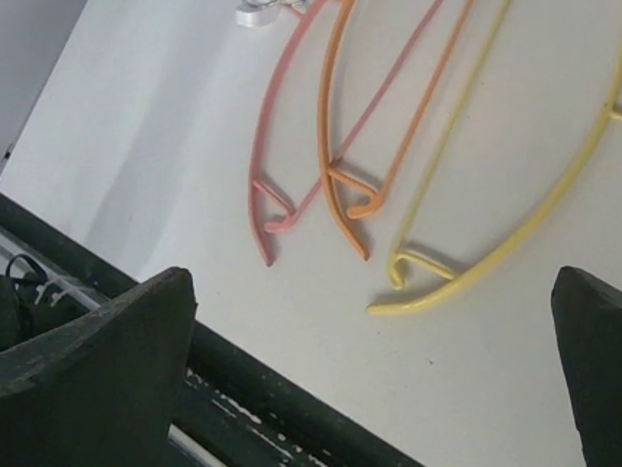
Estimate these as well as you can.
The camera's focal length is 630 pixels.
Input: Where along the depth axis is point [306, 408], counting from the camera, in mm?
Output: Roughly 523mm from the viewpoint.
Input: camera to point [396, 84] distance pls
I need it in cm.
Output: It's about 53.3cm away.
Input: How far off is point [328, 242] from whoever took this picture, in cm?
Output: Estimated at 53.6cm.
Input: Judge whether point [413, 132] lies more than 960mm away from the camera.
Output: nope
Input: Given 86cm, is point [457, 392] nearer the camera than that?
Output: yep
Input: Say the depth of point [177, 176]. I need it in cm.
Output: Roughly 64.4cm.
